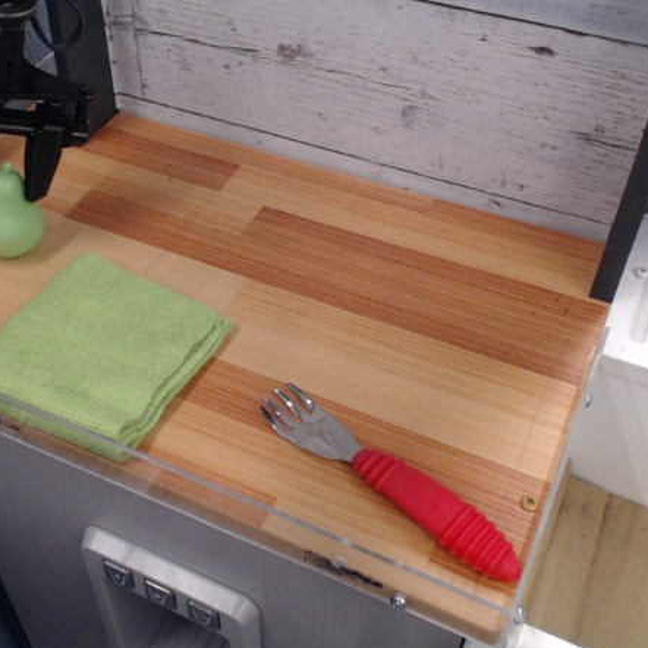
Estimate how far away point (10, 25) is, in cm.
42.4
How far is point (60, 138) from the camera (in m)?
0.47
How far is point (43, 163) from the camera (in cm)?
47.5
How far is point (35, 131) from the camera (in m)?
0.46
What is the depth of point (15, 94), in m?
0.45
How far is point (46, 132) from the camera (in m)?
0.46
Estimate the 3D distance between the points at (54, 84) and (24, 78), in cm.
1.6
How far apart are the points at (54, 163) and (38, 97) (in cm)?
3.8
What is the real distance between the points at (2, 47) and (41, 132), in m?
0.05
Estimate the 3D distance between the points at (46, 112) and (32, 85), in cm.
1.5
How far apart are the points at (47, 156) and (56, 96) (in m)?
0.03
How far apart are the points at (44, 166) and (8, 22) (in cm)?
8.4
